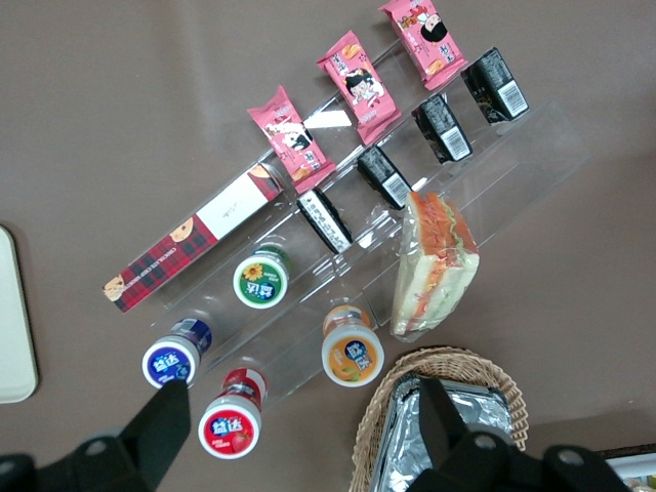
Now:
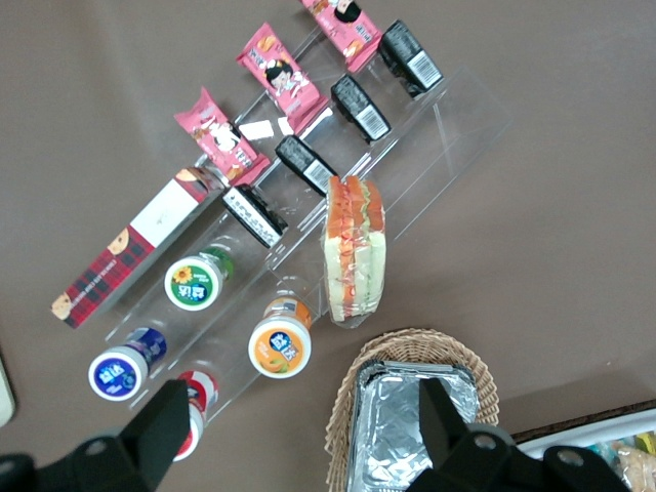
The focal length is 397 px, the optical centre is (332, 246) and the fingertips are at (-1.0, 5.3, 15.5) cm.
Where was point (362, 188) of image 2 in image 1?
[444, 207]
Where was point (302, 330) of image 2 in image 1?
[377, 341]
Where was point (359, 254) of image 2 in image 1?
[450, 274]
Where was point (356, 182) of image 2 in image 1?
[436, 201]
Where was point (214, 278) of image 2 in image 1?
[284, 278]
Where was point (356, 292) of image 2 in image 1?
[427, 309]
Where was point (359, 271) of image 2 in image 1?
[442, 289]
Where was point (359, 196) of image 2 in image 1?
[443, 215]
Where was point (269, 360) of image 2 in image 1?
[341, 367]
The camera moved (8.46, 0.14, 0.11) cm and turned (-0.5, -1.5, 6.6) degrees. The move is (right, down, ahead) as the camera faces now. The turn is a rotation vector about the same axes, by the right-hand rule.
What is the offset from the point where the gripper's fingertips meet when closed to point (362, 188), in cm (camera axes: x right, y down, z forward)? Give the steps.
Match in image 1: (444, 207)
Lens distortion: small
Corrected for the turn = (444, 207) rotated by (0.5, 1.5, -6.6) degrees = (450, 190)
Disparity in x = 450 - 362 = 88 px
Pixels from centre = 450 - 332 = 118 px
Depth = (focal length * move right - pixels from centre * move ahead) / disparity = (397 * 8.46 - 118 * 0.11) / 88 = (3358.62 - 12.98) / 88 = 3345.64 / 88 = 38.0 cm
Right of the camera = (x - centre x) * depth / focal length = (362 - 332) * 38.0 / 397 = 2.9 cm
Down from the camera = (y - centre y) * depth / focal length = (188 - 246) * 38.0 / 397 = -5.6 cm
Offset = (right, down, depth) - fingertips = (2.9, -5.6, 38.0) - (-1.0, 5.3, 15.5) = (3.9, -10.9, 22.5) cm
Between the fingers? no
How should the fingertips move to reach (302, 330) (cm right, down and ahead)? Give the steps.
Match in image 1: (377, 341)
Lens distortion: small
Corrected for the turn = (377, 341) rotated by (0.5, 1.5, -6.6) degrees = (398, 331)
Disparity in x = 398 - 302 = 96 px
Pixels from centre = 398 - 332 = 66 px
Depth = (focal length * move right - pixels from centre * move ahead) / disparity = (397 * 8.46 - 66 * 0.11) / 96 = (3358.62 - 7.26) / 96 = 3351.36 / 96 = 34.9 cm
Right of the camera = (x - centre x) * depth / focal length = (302 - 332) * 34.9 / 397 = -2.6 cm
Down from the camera = (y - centre y) * depth / focal length = (330 - 246) * 34.9 / 397 = 7.4 cm
Offset = (right, down, depth) - fingertips = (-2.6, 7.4, 34.9) - (-1.0, 5.3, 15.5) = (-1.6, 2.1, 19.4) cm
Between the fingers? no
